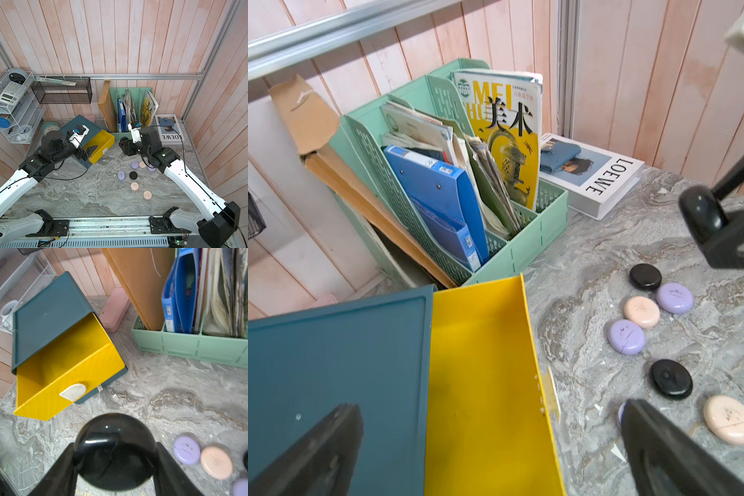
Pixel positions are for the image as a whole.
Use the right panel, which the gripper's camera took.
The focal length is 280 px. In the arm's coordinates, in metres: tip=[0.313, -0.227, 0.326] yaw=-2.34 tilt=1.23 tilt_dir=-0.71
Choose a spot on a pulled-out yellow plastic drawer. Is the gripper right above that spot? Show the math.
Pulled-out yellow plastic drawer: pixel (479, 343)
Where the gripper would land: (528, 476)
Gap right in the image ≈ -0.039 m
Gap up in the image ≈ 0.101 m
Image right, in the arm's axes = (cos(yaw), sin(yaw)) = (cos(-2.34), sin(-2.34)) = (-0.696, -0.718)
Image up, in the arm's axes = (-sin(yaw), cos(yaw)) = (0.718, -0.696)
Move = gap right × image right + gap up × image up = -0.039 × (-0.696, -0.718) + 0.101 × (0.718, -0.696) = (0.100, -0.042) m
Goal = tip + move = (0.313, -0.227) + (0.100, -0.042) = (0.413, -0.269) m
Distance to move = √(0.100² + (-0.042)²) = 0.108 m
Lined up (within 0.02 m)? 0.108 ≥ 0.02, so no
